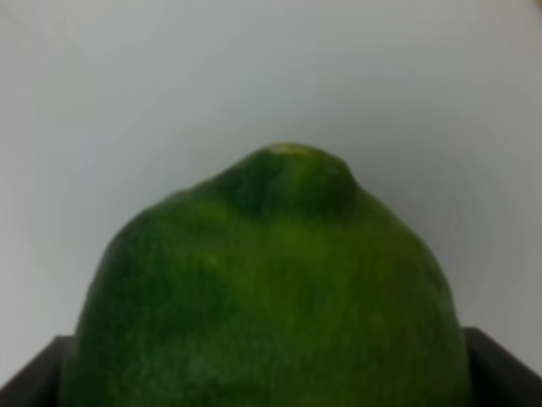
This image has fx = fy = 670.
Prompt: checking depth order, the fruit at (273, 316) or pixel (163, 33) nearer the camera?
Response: The fruit at (273, 316) is closer.

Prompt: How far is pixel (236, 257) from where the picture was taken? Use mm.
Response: 92 mm from the camera.

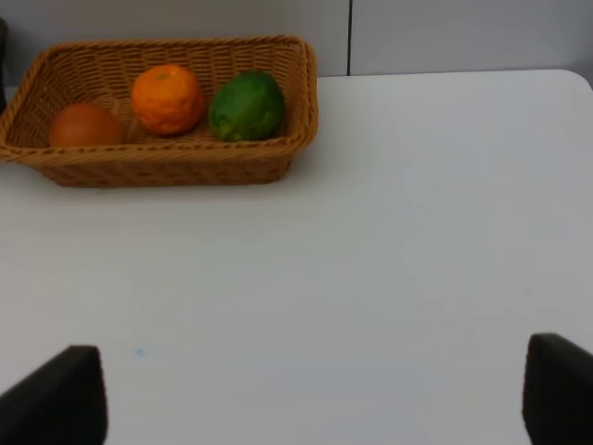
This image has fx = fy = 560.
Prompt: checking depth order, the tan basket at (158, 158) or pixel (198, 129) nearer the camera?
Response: The tan basket at (158, 158) is closer.

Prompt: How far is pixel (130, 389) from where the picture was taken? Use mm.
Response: 405 mm from the camera.

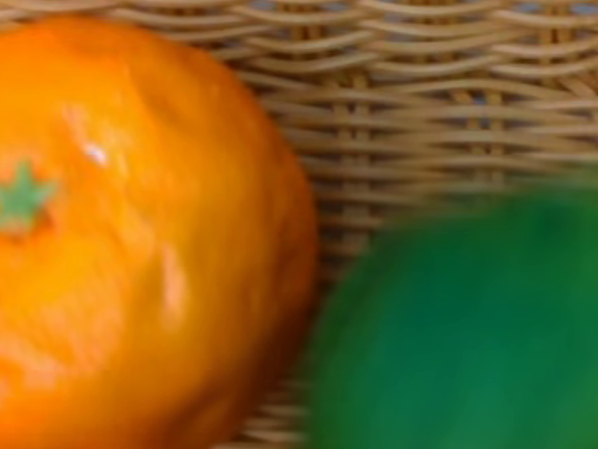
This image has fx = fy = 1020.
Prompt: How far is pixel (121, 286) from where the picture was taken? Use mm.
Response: 148 mm from the camera.

